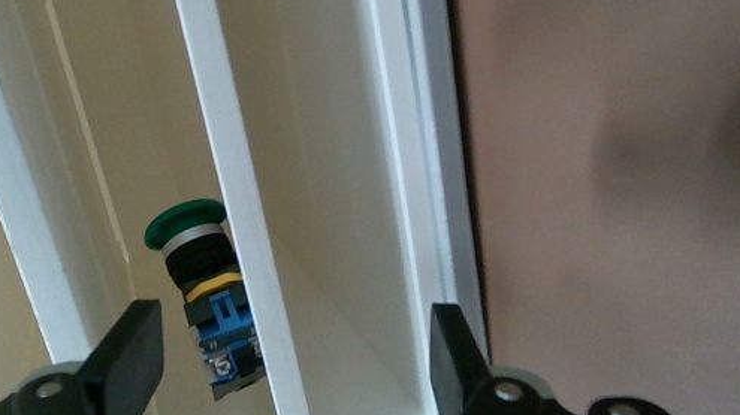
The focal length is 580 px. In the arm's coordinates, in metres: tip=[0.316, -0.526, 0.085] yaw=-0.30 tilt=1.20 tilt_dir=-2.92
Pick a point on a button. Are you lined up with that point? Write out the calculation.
Button: pixel (204, 290)
Where the gripper would land if lowered vertically: (546, 244)
Error right in the image ~ -0.071 m
Error up in the image ~ -0.044 m
Image right, in the arm's axes = (cos(yaw), sin(yaw)) = (cos(-0.30), sin(-0.30)) = (0.955, -0.296)
Image up, in the arm's axes = (-sin(yaw), cos(yaw)) = (0.296, 0.955)
Move = error right * image right + error up * image up = -0.071 * (0.955, -0.296) + (-0.044) * (0.296, 0.955) = (-0.081, -0.021) m
New position = tip + move = (0.316, -0.526) + (-0.081, -0.021) = (0.235, -0.547) m
Length of the move = sqrt((-0.081)**2 + (-0.021)**2) = 0.084 m
Lined up (within 0.02 m)? 0.084 >= 0.02, so no
